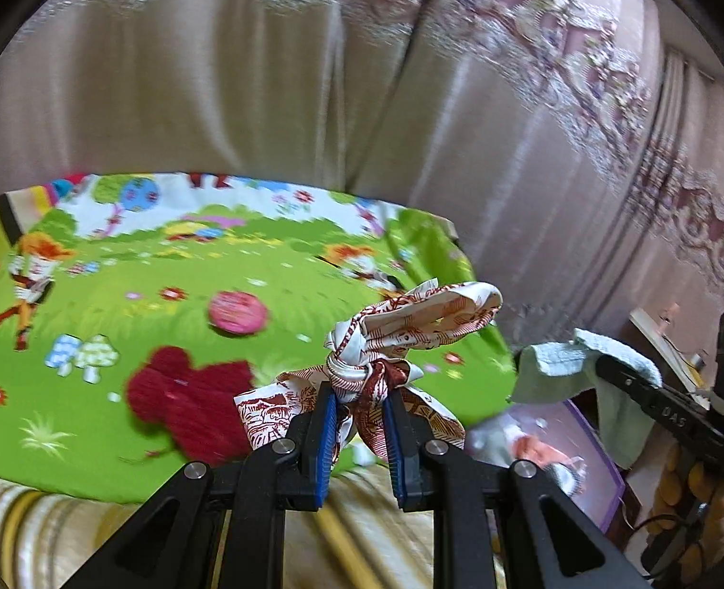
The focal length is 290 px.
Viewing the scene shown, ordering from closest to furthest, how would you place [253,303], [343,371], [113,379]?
[343,371] → [113,379] → [253,303]

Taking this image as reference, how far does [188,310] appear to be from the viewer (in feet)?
1.060

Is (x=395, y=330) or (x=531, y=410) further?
(x=531, y=410)

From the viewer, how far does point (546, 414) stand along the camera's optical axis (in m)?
0.423

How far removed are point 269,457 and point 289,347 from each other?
27.1cm

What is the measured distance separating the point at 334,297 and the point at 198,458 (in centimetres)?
30.8

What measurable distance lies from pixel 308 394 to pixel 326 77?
60.9 cm

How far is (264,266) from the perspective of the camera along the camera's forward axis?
0.458 m

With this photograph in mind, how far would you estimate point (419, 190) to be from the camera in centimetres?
74.4

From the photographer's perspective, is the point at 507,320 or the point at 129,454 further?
the point at 507,320

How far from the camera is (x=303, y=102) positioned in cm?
51.3

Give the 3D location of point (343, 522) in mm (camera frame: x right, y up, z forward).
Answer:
(-11, -147, 149)

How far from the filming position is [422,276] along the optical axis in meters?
0.559

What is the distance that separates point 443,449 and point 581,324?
1.839 m

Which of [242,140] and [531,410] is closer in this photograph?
[531,410]

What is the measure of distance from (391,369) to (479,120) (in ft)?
2.339

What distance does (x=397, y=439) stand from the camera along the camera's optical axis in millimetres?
80

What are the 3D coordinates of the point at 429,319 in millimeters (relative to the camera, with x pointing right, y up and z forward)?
(30, -11, 127)

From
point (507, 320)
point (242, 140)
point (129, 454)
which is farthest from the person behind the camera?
point (507, 320)

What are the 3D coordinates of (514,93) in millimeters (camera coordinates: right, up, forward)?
(380, 509, 538)

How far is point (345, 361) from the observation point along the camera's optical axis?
0.118m

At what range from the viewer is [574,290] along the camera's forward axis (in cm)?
137.9

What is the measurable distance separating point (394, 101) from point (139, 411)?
2.280 feet
